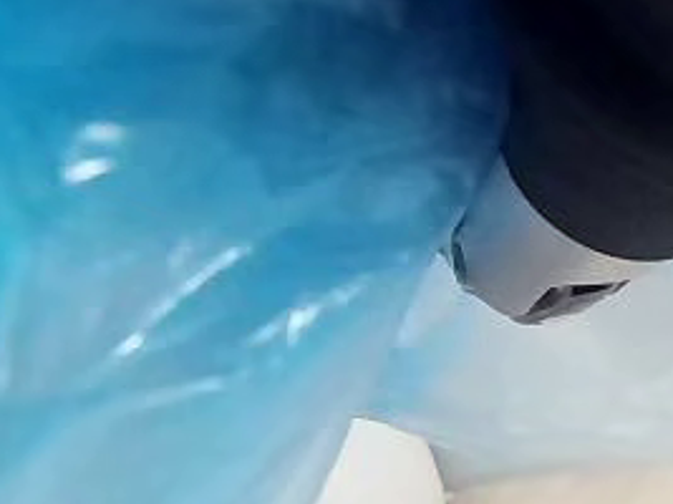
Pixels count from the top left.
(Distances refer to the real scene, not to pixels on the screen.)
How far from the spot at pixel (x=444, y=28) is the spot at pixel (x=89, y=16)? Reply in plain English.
In the real scene, the spot at pixel (x=89, y=16) and the spot at pixel (x=444, y=28) are separated by 5.2cm, point to point.
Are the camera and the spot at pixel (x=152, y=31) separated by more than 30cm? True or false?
False.
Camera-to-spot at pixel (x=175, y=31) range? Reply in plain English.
The estimated depth of the spot at pixel (x=175, y=31) from the camera is 12.0cm.
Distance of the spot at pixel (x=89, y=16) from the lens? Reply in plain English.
The z-distance from the camera to the spot at pixel (x=89, y=16) is 12.0cm.
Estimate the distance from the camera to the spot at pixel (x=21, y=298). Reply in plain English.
In camera coordinates, the spot at pixel (x=21, y=298) has a depth of 16.0cm.
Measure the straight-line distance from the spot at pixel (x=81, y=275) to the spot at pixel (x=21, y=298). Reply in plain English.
From the spot at pixel (x=81, y=275) to the spot at pixel (x=21, y=298) it is 1.4cm.
